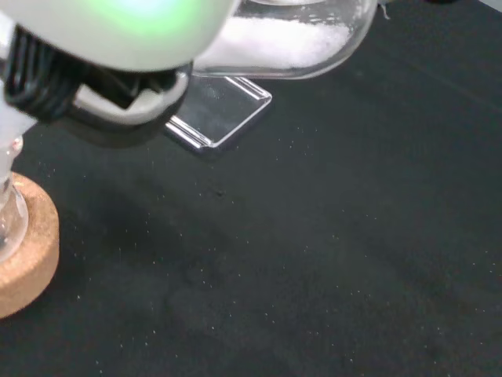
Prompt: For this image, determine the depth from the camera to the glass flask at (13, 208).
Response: Roughly 8.9 inches.

